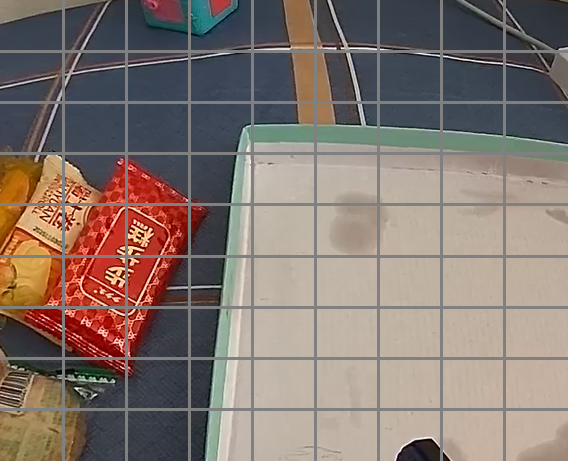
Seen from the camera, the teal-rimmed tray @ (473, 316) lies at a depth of 26 centimeters.
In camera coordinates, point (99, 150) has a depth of 34 centimeters.
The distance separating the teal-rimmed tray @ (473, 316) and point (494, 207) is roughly 8 centimeters.
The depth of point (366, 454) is 21 centimeters.
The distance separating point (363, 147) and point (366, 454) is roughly 18 centimeters.
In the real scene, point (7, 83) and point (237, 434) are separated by 38 centimeters, point to point.
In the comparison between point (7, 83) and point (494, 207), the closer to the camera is point (494, 207).
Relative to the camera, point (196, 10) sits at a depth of 42 centimeters.
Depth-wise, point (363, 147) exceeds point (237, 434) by 10 centimeters.
